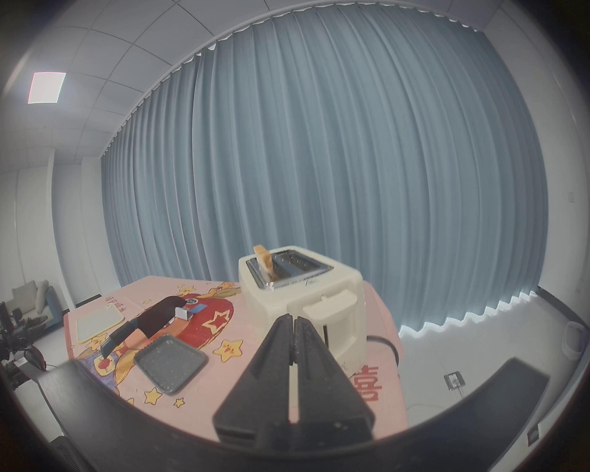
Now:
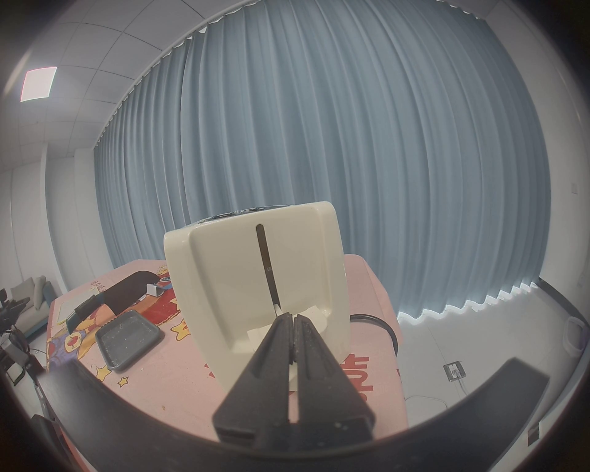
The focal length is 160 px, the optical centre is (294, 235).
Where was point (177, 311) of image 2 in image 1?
[213, 335]
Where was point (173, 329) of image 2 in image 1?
[215, 352]
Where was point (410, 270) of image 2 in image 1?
[412, 287]
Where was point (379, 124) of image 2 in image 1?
[382, 151]
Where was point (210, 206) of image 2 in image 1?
[221, 226]
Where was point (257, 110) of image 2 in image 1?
[268, 136]
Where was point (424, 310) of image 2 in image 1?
[425, 323]
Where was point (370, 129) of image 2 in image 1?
[374, 156]
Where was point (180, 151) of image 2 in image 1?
[192, 171]
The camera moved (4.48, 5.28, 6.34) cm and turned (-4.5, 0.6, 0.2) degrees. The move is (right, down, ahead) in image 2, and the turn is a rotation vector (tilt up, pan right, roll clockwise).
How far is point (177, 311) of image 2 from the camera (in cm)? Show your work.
Same point in image 1: (213, 335)
Lens distortion: too large to triangulate
Depth ≈ 25.1 cm
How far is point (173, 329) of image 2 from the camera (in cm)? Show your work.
Same point in image 1: (215, 352)
Lens distortion: too large to triangulate
Depth ≈ 20.2 cm
